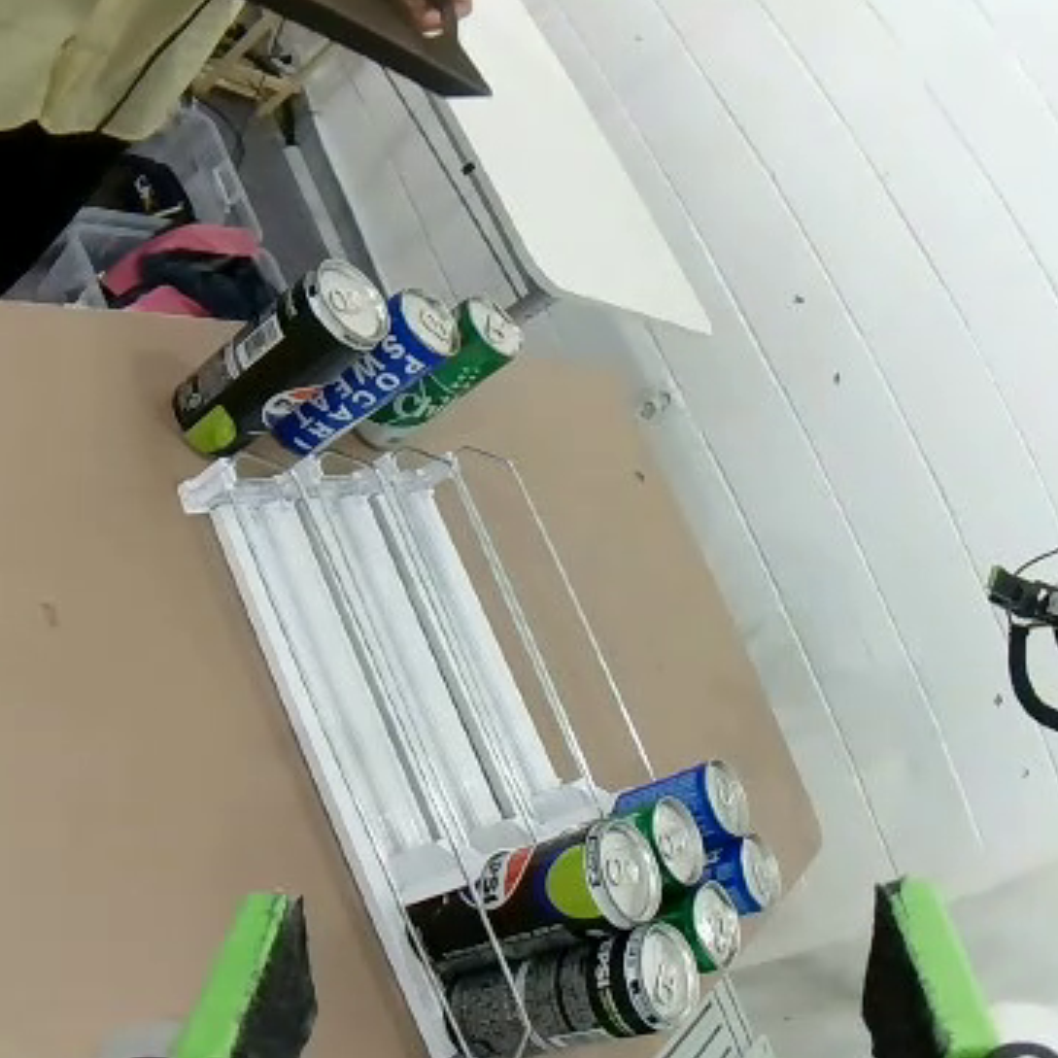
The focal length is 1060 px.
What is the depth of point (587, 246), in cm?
129.4
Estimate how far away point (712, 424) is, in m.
2.057
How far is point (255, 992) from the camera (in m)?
0.115
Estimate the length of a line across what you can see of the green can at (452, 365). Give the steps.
True size ~ 13.4 cm
Endpoints: (375, 443), (507, 311)
Size in the image = sqrt((507 - 375)**2 + (443 - 311)**2) = 187 px
